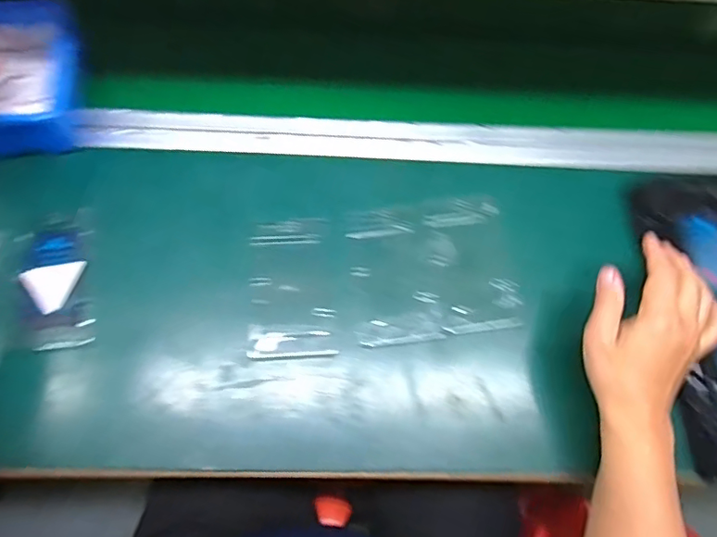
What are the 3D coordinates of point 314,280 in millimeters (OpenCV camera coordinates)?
(-40, 11, 479)

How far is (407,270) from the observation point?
0.49m

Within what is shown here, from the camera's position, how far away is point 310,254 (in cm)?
48.4

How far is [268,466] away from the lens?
0.43 m

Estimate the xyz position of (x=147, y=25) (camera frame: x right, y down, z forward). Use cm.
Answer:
(-28.1, -32.4, 69.4)

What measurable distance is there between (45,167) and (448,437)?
1.484 feet

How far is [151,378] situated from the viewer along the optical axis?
1.459 feet

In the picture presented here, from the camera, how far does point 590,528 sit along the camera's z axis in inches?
15.97

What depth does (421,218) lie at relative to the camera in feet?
1.64

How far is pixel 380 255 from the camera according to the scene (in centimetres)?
49.0

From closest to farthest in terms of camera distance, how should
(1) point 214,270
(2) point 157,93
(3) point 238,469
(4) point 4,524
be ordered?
1. (3) point 238,469
2. (1) point 214,270
3. (2) point 157,93
4. (4) point 4,524

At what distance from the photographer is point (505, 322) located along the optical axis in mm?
476

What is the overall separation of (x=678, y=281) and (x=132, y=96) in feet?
2.26

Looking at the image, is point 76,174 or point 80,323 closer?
point 80,323

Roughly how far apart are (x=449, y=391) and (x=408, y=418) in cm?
4.3

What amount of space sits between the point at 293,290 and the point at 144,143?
0.22 metres

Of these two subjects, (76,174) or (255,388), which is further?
(76,174)

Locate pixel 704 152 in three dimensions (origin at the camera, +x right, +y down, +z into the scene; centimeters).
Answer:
(36.2, -12.2, 54.5)

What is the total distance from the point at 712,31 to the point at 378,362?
792mm

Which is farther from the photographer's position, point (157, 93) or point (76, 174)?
point (157, 93)

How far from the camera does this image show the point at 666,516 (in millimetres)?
377

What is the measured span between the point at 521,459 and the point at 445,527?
163 millimetres

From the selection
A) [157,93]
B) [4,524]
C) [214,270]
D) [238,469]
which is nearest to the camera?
[238,469]
